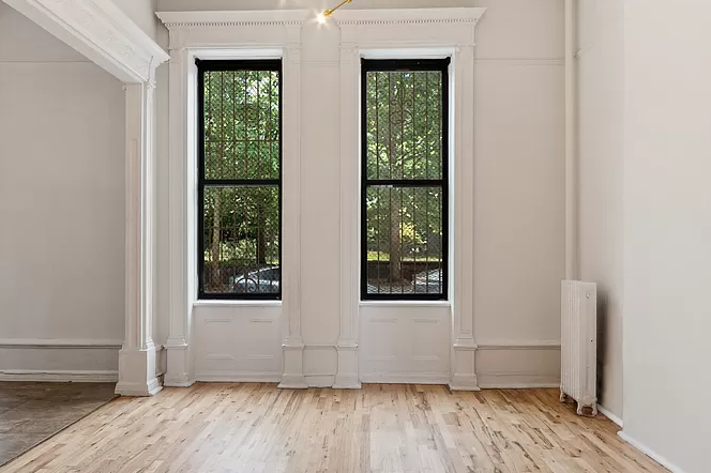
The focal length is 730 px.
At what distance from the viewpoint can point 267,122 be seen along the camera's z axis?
6.76m

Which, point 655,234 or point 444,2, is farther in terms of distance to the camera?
point 444,2

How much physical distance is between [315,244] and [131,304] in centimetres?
164

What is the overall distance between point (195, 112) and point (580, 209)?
351 cm

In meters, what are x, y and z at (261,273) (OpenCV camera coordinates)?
(-0.87, 0.34, 6.74)

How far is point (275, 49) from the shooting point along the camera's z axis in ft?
21.5

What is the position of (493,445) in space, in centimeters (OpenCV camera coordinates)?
(86, 130, 453)

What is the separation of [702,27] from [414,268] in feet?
11.4

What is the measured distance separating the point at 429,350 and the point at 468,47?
267 cm

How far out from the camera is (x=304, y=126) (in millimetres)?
6490

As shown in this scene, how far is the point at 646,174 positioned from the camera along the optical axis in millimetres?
4372

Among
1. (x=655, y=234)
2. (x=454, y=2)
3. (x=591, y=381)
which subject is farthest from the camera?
(x=454, y=2)

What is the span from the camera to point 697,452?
145 inches

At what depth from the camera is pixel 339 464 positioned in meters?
4.09

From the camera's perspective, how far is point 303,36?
6517 mm

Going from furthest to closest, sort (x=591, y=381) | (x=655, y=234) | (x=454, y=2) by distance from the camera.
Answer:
(x=454, y=2), (x=591, y=381), (x=655, y=234)

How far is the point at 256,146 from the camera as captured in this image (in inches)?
266

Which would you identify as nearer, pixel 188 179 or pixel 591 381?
pixel 591 381

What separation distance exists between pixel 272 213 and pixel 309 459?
299cm

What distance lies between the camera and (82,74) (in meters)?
6.69

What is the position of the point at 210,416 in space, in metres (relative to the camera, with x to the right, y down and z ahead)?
(-1.06, 1.32, 5.29)

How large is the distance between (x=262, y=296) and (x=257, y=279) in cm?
17
